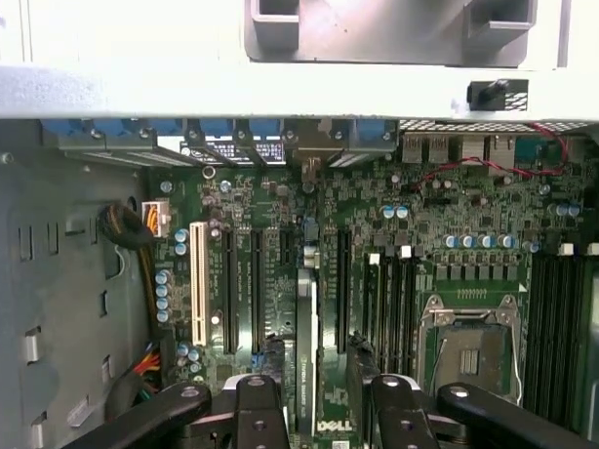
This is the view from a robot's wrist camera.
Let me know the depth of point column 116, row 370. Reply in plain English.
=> I'd say 9.1 in.
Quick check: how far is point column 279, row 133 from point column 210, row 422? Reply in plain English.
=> Close to 4.3 in.
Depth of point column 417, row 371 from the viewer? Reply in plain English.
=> Close to 11.1 in.
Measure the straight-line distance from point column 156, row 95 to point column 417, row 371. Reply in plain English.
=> Roughly 10.1 in.
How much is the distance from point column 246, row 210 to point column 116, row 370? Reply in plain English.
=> Roughly 5.2 in in a straight line.
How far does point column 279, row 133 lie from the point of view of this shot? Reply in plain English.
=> 6.2 in from the camera.
